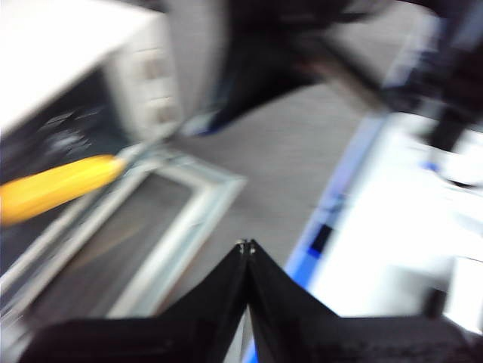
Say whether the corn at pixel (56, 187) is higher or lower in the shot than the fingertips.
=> Higher
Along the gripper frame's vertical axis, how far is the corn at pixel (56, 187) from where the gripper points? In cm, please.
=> Down 7.2 cm
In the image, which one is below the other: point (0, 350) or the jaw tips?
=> Point (0, 350)
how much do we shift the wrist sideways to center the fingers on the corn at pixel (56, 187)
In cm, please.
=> Left 21.6 cm
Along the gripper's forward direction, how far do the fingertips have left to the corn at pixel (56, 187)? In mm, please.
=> Approximately 257 mm
